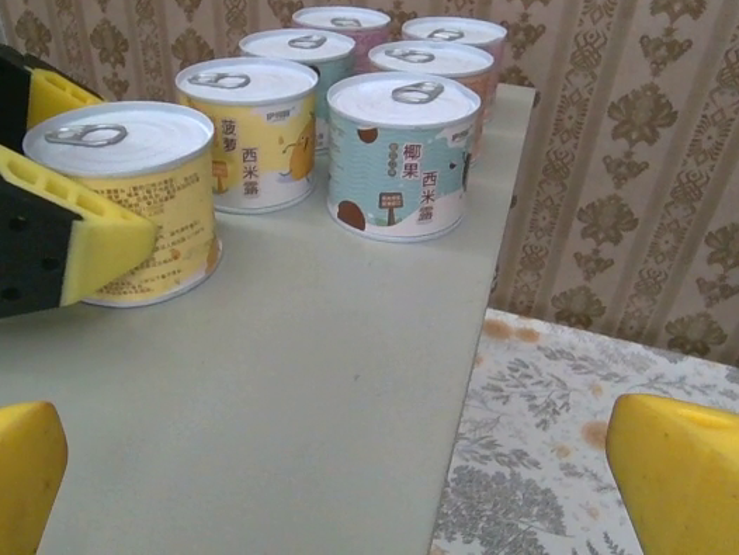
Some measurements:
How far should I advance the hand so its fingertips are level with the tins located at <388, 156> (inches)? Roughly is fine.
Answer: About 7 inches
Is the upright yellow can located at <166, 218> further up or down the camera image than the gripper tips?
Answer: Up
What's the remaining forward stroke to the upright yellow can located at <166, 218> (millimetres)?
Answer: About 123 millimetres
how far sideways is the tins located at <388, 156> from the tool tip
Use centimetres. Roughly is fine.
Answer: Right by 3 centimetres
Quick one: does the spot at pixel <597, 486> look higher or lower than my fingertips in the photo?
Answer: Lower
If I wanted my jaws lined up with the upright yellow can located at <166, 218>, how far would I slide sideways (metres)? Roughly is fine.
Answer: Left by 0.06 metres
